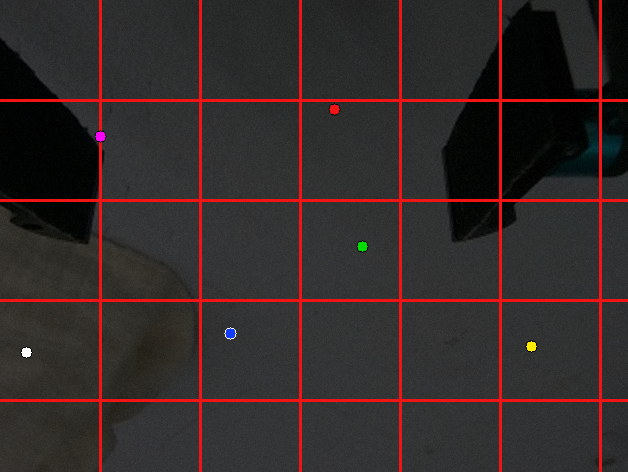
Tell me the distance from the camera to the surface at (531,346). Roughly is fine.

approximately 25 cm

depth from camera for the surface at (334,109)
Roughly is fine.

approximately 15 cm

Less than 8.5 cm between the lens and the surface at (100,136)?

nope

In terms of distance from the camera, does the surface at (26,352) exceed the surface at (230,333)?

nope

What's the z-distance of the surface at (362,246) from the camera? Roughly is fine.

approximately 20 cm

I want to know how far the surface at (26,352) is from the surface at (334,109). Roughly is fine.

approximately 17 cm

